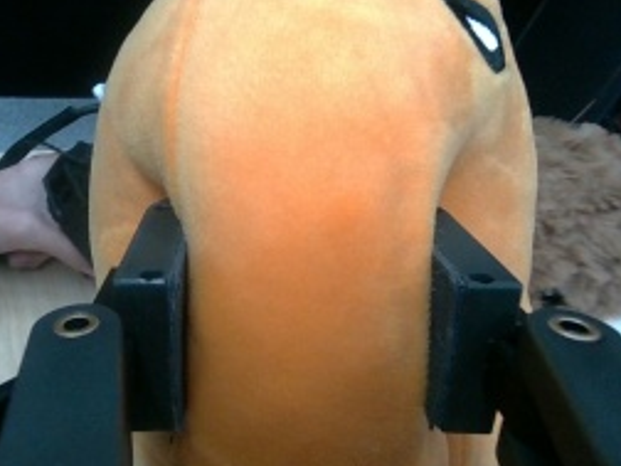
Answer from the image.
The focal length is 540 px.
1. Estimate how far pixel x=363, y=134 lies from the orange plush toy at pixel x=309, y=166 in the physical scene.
approximately 0.4 inches
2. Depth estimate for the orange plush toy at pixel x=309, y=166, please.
approximately 3.1 inches
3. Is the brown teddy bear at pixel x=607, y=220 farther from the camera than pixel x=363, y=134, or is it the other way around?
the brown teddy bear at pixel x=607, y=220
